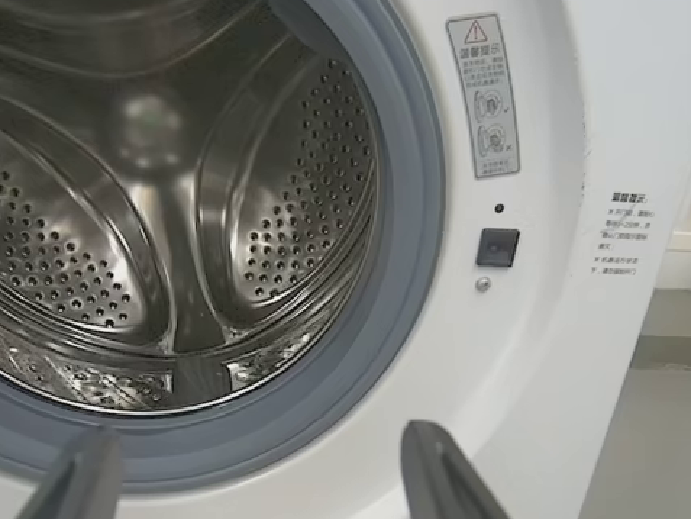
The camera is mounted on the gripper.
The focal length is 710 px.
<question>does the surface at [656, 187] exceed 60 centimeters in distance from the camera</question>
<answer>no</answer>
<question>Please identify which of the surface at [665, 353] and the surface at [601, 5] is nearest the camera.</question>
<answer>Going with the surface at [601, 5].</answer>
<question>Checking: how far is the surface at [367, 450] from my camera right now (centimetres)?</question>
<answer>Estimated at 40.6 centimeters.</answer>
<question>What is the Euclidean distance between the surface at [587, 23] and the surface at [302, 412] (centimetres)?</question>
<answer>Just about 23.9 centimeters.</answer>
<question>Which sits in front relative to the camera, the surface at [543, 474] or the surface at [587, 23]?</question>
<answer>The surface at [587, 23] sits closer.</answer>
<question>What's the depth of the surface at [302, 412] in this frame (centimetres)?</question>
<answer>Close to 40.1 centimeters.</answer>
<question>Let me check the distance from the surface at [367, 450] to the surface at [543, 474]. (Unit: centimetres)</question>
<answer>Looks like 10.5 centimeters.</answer>
